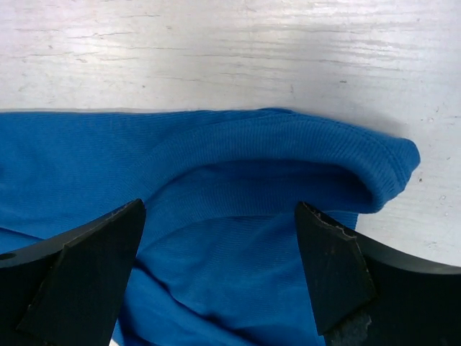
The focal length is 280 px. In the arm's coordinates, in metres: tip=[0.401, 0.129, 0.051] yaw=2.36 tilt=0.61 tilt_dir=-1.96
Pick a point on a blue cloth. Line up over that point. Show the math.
Blue cloth: at (220, 178)
Going straight down, the gripper lands at: (230, 191)
Error right in the picture ≈ -0.008 m
Error up in the picture ≈ 0.006 m
Picture right, in the arm's axes = (cos(yaw), sin(yaw)) = (cos(2.36), sin(2.36)) = (-0.710, 0.704)
Picture up, in the arm's axes = (-sin(yaw), cos(yaw)) = (-0.704, -0.710)
Move = error right × picture right + error up × picture up = -0.008 × (-0.710, 0.704) + 0.006 × (-0.704, -0.710) = (0.001, -0.010) m
New position = tip + move = (0.401, 0.129) + (0.001, -0.010) = (0.402, 0.119) m
Distance to move = √(0.001² + (-0.010)²) = 0.010 m
Lined up to begin with (within 0.02 m)? 0.010 < 0.02, so yes
